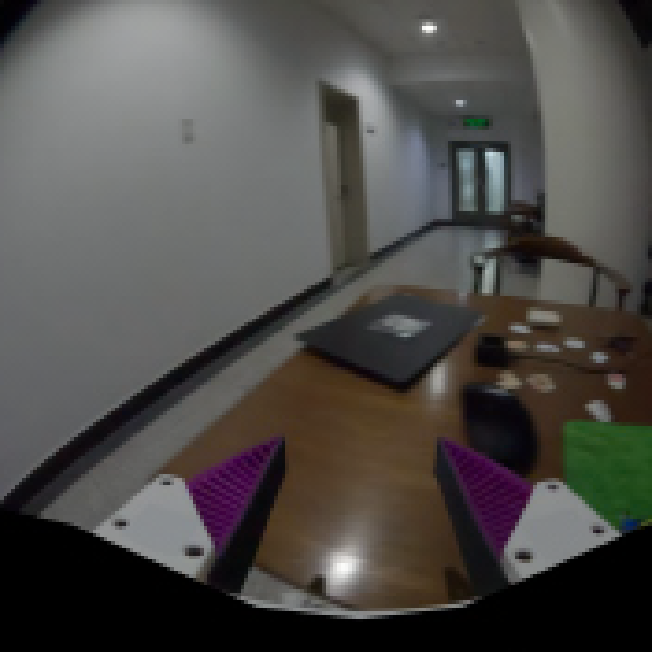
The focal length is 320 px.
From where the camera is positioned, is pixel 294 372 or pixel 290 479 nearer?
pixel 290 479

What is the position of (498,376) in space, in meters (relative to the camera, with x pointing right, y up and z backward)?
(0.239, -0.071, -0.405)

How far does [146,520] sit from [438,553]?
221 mm

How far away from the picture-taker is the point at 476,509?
8.9 cm

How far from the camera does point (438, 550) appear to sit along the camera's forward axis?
0.649 ft

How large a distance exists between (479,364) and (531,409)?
0.395 feet

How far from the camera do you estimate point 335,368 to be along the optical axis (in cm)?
47.8

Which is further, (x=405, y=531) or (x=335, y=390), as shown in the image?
(x=335, y=390)

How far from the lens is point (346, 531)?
0.755ft

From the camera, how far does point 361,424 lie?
357 mm

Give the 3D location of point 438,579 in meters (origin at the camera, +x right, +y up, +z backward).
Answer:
(0.077, -0.190, -0.172)

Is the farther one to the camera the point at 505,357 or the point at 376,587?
the point at 505,357

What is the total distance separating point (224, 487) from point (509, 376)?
1.370ft

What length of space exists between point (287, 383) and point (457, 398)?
23.1cm

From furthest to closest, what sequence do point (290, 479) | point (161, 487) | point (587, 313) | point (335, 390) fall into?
1. point (587, 313)
2. point (335, 390)
3. point (290, 479)
4. point (161, 487)

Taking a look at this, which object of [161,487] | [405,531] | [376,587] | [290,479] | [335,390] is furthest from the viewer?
[335,390]

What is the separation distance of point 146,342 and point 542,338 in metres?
1.844

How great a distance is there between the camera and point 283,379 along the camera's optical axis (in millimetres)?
461

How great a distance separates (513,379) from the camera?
0.390m

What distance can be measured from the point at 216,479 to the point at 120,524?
4.5 centimetres

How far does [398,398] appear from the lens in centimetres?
39.3

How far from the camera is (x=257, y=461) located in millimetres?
125

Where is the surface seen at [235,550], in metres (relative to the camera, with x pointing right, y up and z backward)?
(-0.029, -0.067, -0.077)
